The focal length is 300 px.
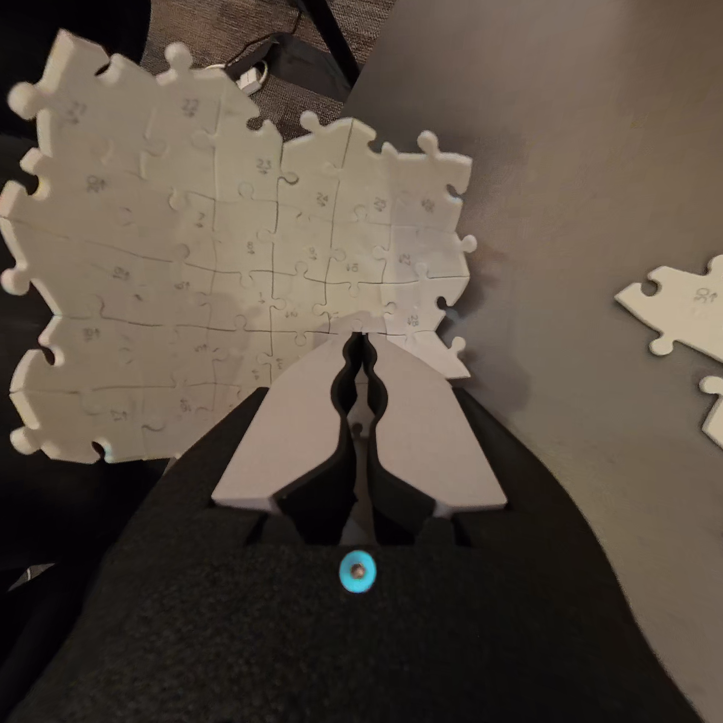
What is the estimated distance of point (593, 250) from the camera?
0.112 meters

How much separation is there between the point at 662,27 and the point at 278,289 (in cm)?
16.3

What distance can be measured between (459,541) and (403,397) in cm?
4.1

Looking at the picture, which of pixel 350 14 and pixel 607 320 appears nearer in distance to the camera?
pixel 607 320

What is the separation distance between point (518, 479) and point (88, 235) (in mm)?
123

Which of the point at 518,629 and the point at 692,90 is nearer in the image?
the point at 518,629

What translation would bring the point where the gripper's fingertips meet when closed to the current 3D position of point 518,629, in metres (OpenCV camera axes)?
(0.023, 0.049, -0.100)

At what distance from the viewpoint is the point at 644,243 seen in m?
0.106

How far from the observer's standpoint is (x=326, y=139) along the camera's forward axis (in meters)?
0.099

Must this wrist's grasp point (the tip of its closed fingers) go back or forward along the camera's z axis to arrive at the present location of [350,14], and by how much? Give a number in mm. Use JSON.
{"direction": "forward", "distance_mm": 755}

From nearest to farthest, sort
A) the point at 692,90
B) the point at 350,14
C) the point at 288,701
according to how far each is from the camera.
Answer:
1. the point at 288,701
2. the point at 692,90
3. the point at 350,14

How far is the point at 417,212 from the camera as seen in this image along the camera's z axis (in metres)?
0.108

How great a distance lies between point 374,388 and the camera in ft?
0.336

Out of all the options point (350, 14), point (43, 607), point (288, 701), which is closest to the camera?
point (288, 701)

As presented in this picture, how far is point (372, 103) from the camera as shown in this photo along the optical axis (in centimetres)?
14.7

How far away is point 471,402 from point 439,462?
26mm

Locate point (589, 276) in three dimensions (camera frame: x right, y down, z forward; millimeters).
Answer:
(85, -32, 113)

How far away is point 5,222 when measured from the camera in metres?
0.068

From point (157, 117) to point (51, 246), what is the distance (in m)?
0.042

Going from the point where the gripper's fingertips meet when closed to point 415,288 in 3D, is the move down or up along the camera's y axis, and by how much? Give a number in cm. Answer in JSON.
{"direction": "up", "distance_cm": 2.0}

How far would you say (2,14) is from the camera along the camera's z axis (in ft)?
0.400

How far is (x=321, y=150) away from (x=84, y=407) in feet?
0.345

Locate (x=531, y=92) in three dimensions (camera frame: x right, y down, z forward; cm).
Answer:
(6.7, -10.6, 12.0)

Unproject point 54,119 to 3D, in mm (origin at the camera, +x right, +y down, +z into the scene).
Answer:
(-67, -53, 66)

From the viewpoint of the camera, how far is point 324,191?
11.1 cm

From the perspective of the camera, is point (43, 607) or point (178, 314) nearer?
point (178, 314)

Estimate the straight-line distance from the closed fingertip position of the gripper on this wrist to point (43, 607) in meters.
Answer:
0.294
